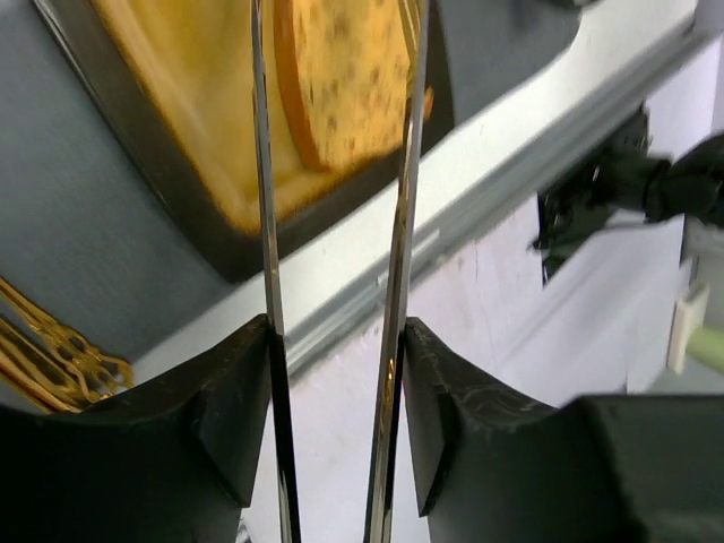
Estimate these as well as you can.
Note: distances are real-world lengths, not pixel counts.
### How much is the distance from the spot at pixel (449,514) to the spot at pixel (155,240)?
about 8.2 inches

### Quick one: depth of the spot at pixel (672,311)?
about 32.7 inches

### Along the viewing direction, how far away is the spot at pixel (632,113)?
about 19.4 inches

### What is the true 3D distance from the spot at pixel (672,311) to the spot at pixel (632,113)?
about 20.1 inches

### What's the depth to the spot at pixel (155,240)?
about 9.2 inches

